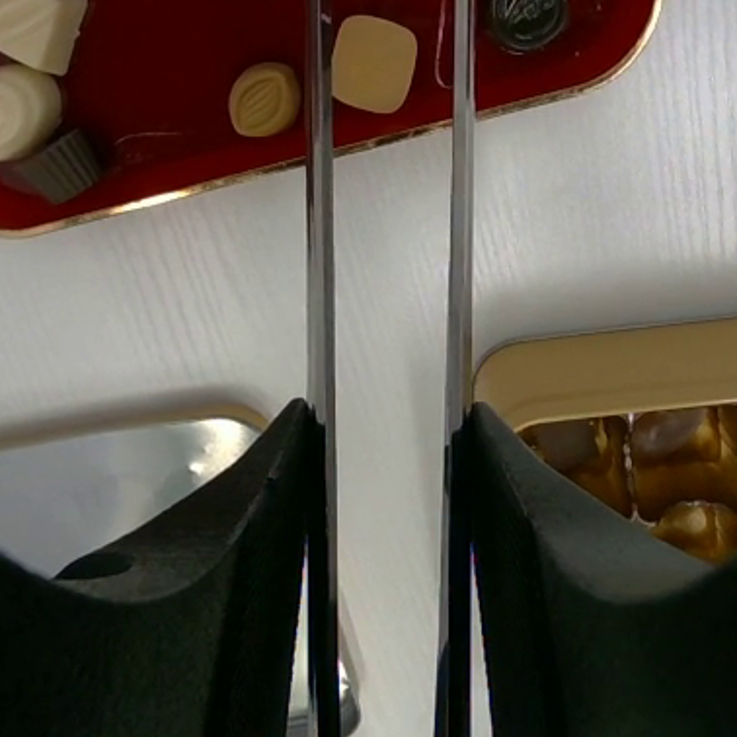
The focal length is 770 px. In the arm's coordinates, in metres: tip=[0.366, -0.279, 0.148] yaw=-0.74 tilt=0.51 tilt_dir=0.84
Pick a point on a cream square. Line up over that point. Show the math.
Cream square: at (375, 61)
Where the gripper would land: (393, 245)
Offset right in the picture ≈ -0.006 m
Offset up in the picture ≈ 0.063 m
Picture right, in the arm's axes = (cos(yaw), sin(yaw)) = (cos(-0.74), sin(-0.74)) = (0.738, -0.674)
Picture up, in the arm's axes = (-sin(yaw), cos(yaw)) = (0.674, 0.738)
Move = offset right · picture right + offset up · picture up = -0.006 · (0.738, -0.674) + 0.063 · (0.674, 0.738) = (0.038, 0.051) m
Target = tip + move = (0.366, -0.279) + (0.038, 0.051) = (0.404, -0.228) m
Distance to move = √(0.038² + 0.051²) = 0.064 m
Already lined up (within 0.02 m)? 0.064 ≥ 0.02, so no
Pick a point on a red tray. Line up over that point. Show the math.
Red tray: at (151, 61)
Where the gripper would land: (393, 245)
Offset right in the picture ≈ -0.078 m
Offset up in the picture ≈ 0.062 m
Picture right, in the arm's axes = (cos(yaw), sin(yaw)) = (cos(-0.74), sin(-0.74)) = (0.738, -0.674)
Picture up, in the arm's axes = (-sin(yaw), cos(yaw)) = (0.674, 0.738)
Move = offset right · picture right + offset up · picture up = -0.078 · (0.738, -0.674) + 0.062 · (0.674, 0.738) = (-0.016, 0.098) m
Target = tip + move = (0.366, -0.279) + (-0.016, 0.098) = (0.350, -0.181) m
Distance to move = √((-0.016)² + 0.098²) = 0.099 m
Already lined up (within 0.02 m)? 0.099 ≥ 0.02, so no
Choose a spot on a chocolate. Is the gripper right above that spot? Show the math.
Chocolate: at (4, 110)
Where the gripper would land: (393, 245)
Offset right in the picture ≈ -0.122 m
Offset up in the picture ≈ 0.047 m
Picture right, in the arm's axes = (cos(yaw), sin(yaw)) = (cos(-0.74), sin(-0.74)) = (0.738, -0.674)
Picture up, in the arm's axes = (-sin(yaw), cos(yaw)) = (0.674, 0.738)
Move = offset right · picture right + offset up · picture up = -0.122 · (0.738, -0.674) + 0.047 · (0.674, 0.738) = (-0.058, 0.117) m
Target = tip + move = (0.366, -0.279) + (-0.058, 0.117) = (0.308, -0.162) m
Distance to move = √((-0.058)² + 0.117²) = 0.131 m
Lined up (within 0.02 m)? 0.131 ≥ 0.02, so no
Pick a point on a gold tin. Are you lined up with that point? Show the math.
Gold tin: at (697, 367)
Where the gripper would land: (393, 245)
Offset right in the picture ≈ 0.100 m
Offset up in the picture ≈ -0.031 m
Picture right, in the arm's axes = (cos(yaw), sin(yaw)) = (cos(-0.74), sin(-0.74)) = (0.738, -0.674)
Picture up, in the arm's axes = (-sin(yaw), cos(yaw)) = (0.674, 0.738)
Move = offset right · picture right + offset up · picture up = 0.100 · (0.738, -0.674) + (-0.031) · (0.674, 0.738) = (0.053, -0.090) m
Target = tip + move = (0.366, -0.279) + (0.053, -0.090) = (0.419, -0.369) m
Distance to move = √(0.053² + (-0.090)²) = 0.104 m
Lined up (within 0.02 m)? 0.104 ≥ 0.02, so no
